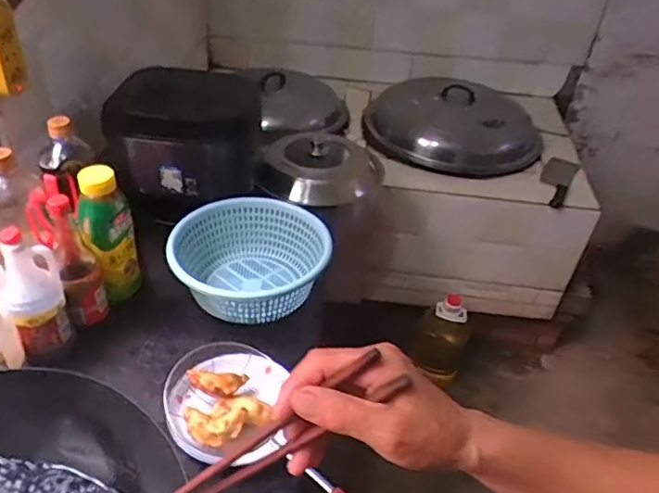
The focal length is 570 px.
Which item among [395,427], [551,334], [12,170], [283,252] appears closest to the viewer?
[395,427]

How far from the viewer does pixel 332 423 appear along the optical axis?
1.133 ft

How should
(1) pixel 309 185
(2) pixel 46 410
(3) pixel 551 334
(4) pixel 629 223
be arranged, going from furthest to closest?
(4) pixel 629 223
(3) pixel 551 334
(1) pixel 309 185
(2) pixel 46 410

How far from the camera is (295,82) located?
1.722 metres

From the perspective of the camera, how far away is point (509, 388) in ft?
5.961

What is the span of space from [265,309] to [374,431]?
23.53 inches

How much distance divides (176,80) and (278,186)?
1.059 ft

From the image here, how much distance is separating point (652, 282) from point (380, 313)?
2.931 ft

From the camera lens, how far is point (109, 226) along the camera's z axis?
90.6cm

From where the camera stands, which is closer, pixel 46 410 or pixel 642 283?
pixel 46 410

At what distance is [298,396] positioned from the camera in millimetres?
348

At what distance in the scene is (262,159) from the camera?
1.273 m

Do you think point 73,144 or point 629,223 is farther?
point 629,223

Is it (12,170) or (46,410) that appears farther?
(12,170)

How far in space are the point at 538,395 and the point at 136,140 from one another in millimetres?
1437

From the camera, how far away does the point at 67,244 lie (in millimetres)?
846

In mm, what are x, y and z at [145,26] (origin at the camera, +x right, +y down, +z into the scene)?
(-435, -519, 1339)

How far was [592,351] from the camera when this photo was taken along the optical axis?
6.154 feet

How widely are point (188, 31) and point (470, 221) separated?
2.893ft

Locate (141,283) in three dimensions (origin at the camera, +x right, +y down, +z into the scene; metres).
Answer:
(-0.332, 0.065, 0.998)

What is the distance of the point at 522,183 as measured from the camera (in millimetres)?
1564

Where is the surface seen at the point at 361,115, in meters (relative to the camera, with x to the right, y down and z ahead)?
(0.097, -0.403, 1.760)

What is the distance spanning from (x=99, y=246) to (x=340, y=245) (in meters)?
0.832
